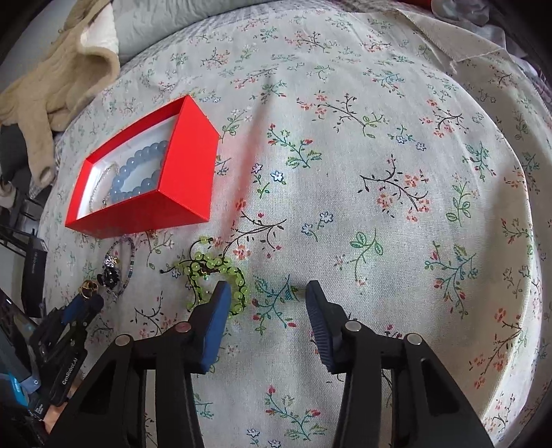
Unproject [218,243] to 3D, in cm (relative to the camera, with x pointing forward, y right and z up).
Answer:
(15.3, -3.8, -0.7)

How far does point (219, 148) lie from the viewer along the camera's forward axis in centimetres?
18.6

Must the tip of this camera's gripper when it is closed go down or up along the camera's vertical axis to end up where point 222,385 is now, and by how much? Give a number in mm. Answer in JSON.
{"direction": "down", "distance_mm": 69}

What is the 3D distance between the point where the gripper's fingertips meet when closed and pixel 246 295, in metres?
0.02

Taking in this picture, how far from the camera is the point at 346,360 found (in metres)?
0.07

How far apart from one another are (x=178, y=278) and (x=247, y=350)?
78 mm

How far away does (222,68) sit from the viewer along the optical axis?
265 millimetres

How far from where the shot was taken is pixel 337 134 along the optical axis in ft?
0.51

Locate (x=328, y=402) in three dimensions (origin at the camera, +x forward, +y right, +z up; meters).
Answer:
(0.099, 0.037, -0.107)

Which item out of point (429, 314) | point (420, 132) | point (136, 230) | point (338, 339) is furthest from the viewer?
point (136, 230)

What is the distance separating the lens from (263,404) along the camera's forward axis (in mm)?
108

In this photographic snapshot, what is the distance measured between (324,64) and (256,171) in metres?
0.17

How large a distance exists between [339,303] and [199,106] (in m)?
0.25

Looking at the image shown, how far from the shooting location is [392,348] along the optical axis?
0.06 meters

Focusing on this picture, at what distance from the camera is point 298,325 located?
0.409 ft

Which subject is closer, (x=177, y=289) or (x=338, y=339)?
(x=338, y=339)

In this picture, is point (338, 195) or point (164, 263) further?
point (164, 263)

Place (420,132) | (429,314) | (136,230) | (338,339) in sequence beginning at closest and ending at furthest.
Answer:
(338,339)
(429,314)
(420,132)
(136,230)

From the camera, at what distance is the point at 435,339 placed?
92 mm

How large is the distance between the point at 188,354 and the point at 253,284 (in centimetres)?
7.7

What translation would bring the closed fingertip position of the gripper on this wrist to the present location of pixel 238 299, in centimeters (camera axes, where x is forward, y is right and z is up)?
(0.3, -2.2, -0.7)

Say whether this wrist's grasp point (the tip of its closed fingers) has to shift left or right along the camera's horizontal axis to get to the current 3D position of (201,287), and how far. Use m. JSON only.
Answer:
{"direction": "left", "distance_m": 0.050}

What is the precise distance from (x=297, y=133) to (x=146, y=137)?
0.462 feet

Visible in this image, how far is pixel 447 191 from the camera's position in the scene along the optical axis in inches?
4.53

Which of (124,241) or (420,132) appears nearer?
(420,132)

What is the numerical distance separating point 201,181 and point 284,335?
126mm

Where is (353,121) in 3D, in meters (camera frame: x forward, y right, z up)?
(0.155, 0.071, 0.096)
